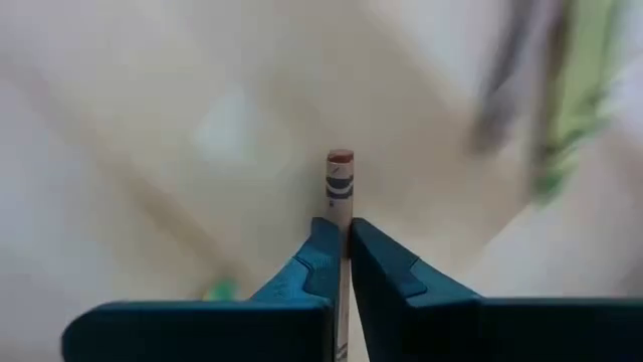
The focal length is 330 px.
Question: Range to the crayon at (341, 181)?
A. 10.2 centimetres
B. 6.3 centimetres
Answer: A

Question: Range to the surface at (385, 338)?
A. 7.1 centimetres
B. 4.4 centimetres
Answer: A

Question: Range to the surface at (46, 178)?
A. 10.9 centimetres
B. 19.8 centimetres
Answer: A

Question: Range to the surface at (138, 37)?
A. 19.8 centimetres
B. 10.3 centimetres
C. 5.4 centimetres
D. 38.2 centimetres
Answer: B

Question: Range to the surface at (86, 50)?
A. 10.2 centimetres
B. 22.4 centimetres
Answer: A

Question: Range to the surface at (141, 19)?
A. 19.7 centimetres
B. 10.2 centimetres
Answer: B

